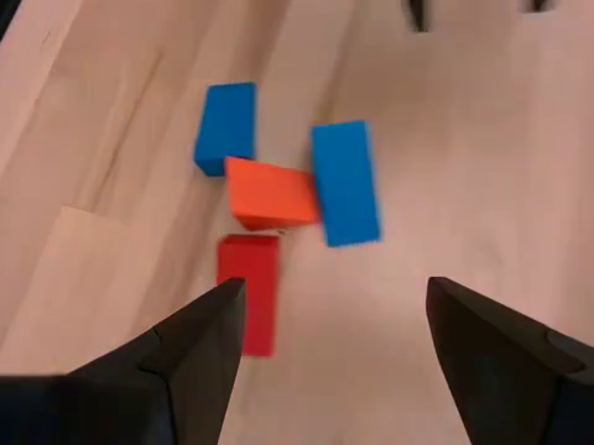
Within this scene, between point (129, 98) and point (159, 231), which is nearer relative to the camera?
point (159, 231)

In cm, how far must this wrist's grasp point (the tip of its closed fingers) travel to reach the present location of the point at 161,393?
6.0

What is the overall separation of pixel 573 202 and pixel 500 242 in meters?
0.046

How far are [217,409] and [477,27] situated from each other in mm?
258

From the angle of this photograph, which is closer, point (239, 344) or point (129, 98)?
point (239, 344)

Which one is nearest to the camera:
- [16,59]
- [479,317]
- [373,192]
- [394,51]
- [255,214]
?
[479,317]

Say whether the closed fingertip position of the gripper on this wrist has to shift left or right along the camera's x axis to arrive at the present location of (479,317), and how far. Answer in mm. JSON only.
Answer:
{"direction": "right", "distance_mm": 25}

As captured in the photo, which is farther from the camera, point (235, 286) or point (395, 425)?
point (395, 425)

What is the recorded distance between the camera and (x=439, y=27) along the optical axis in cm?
24.6

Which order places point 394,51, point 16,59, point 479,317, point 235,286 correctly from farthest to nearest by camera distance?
point 16,59 → point 394,51 → point 235,286 → point 479,317

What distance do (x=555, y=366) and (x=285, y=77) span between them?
0.221 metres

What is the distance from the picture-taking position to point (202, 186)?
233 mm

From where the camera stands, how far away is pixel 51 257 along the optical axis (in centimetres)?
23.0

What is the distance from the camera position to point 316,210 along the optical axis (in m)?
0.219

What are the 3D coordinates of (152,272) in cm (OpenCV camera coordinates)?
(-8.0, 2.8, 22.3)

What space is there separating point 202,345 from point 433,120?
0.202m

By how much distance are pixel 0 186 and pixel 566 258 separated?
325 millimetres

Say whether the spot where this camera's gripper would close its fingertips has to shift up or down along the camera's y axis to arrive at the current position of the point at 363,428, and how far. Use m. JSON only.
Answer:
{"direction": "down", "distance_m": 0.081}

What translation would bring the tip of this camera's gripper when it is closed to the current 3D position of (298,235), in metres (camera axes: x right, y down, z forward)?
(-0.011, -0.012, 0.112)

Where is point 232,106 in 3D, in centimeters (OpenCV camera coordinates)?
(-3.7, -6.6, 23.2)

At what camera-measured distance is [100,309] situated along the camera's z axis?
0.220 m

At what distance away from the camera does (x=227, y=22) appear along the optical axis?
0.259 m

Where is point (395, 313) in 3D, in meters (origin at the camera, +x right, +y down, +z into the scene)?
(0.051, 0.047, 0.207)

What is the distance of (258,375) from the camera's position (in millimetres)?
205

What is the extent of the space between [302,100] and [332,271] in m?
0.104

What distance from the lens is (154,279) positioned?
0.727 feet

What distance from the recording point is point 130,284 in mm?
222
